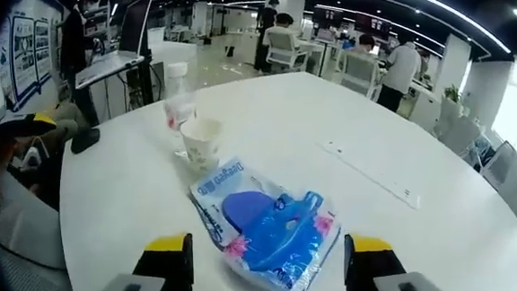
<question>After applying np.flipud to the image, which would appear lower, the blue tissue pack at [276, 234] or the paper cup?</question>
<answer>The paper cup</answer>
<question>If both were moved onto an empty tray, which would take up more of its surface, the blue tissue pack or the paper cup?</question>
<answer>The blue tissue pack</answer>
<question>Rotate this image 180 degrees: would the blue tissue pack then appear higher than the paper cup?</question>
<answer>Yes</answer>
